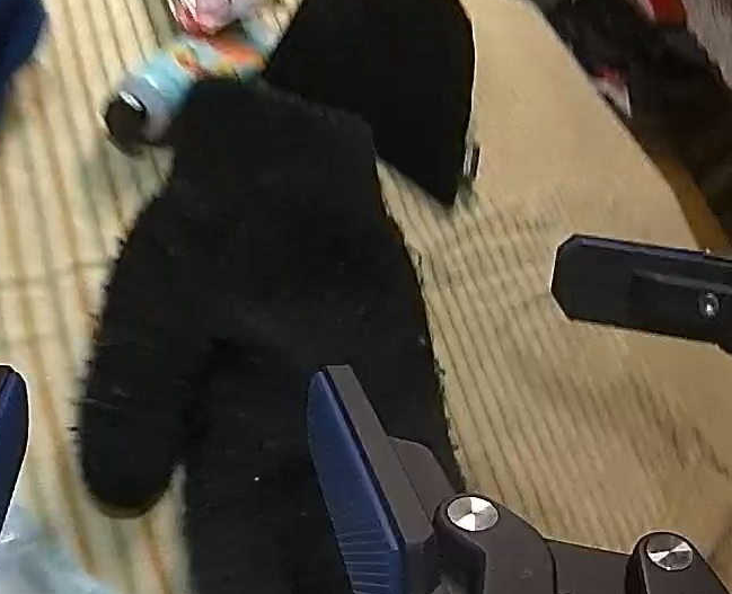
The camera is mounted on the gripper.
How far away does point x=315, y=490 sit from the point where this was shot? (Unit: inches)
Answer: 7 in.
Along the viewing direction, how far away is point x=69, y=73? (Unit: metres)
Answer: 0.24 m.
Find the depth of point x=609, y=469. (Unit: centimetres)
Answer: 30 cm.
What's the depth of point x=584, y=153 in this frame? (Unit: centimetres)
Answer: 43 cm.
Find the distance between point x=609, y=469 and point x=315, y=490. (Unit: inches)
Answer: 7 in.
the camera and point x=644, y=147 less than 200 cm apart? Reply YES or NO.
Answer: YES.
